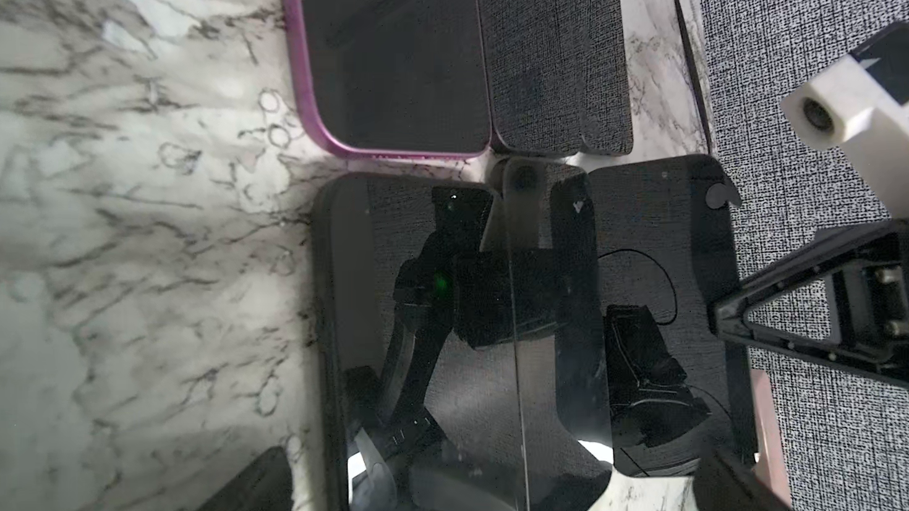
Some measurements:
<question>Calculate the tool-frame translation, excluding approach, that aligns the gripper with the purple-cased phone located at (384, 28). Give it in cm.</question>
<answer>The gripper should go 3.0 centimeters to the left and 8.4 centimeters up.</answer>
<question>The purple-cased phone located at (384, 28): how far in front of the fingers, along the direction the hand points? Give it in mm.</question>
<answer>I'd say 74 millimeters.</answer>
